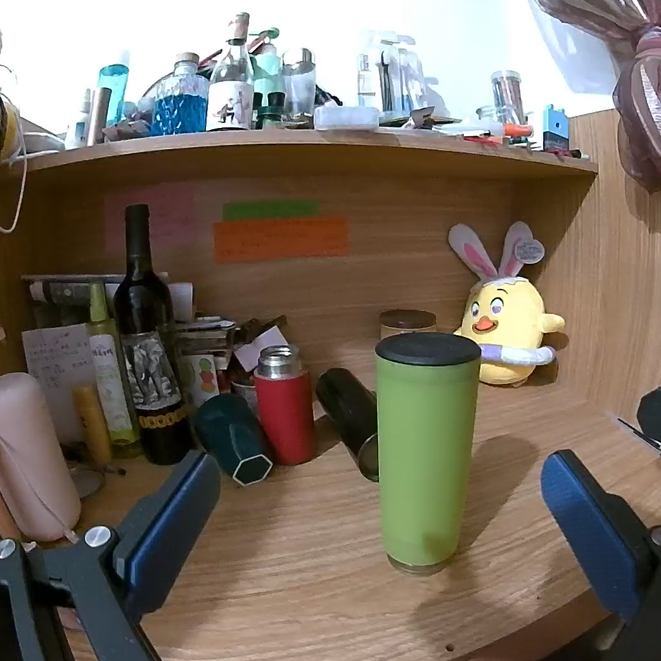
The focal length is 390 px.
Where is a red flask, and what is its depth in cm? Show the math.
Pixel: (285, 406)
Edges: (258, 408), (312, 402)
Apparent size = √((312 − 258)² + (408 − 402)²) = 54 px
Physical size ≈ 5.9 cm
Depth = focal length × physical size / apparent size = 390 × 5.9 / 54 = 42.6 cm
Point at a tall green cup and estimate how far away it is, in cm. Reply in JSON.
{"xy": [424, 450], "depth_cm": 22.7}
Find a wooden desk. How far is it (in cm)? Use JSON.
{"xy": [319, 618], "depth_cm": 22.1}
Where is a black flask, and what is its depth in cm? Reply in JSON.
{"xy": [350, 422], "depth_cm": 41.2}
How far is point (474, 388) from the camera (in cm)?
22.6
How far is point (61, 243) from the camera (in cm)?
42.3
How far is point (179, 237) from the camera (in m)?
0.506
